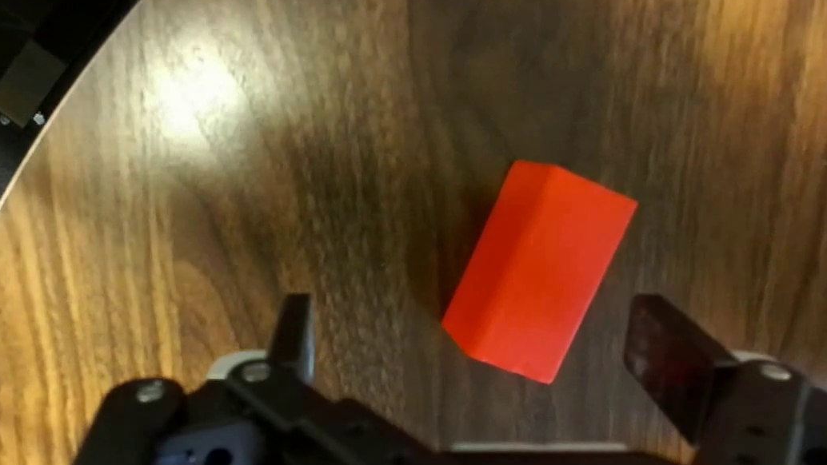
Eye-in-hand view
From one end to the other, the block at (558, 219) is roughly 5.9 cm.
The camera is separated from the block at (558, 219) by 16.5 cm.
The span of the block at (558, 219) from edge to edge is 3.9 cm.
